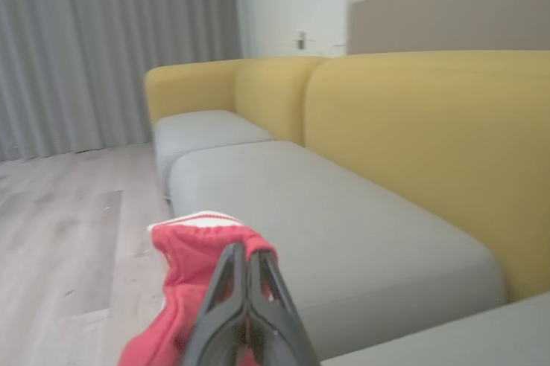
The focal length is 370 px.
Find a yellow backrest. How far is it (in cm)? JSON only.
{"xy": [537, 143], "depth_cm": 63.5}
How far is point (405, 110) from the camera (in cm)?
96.0
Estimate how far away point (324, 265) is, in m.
0.661
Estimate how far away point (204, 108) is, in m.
2.713
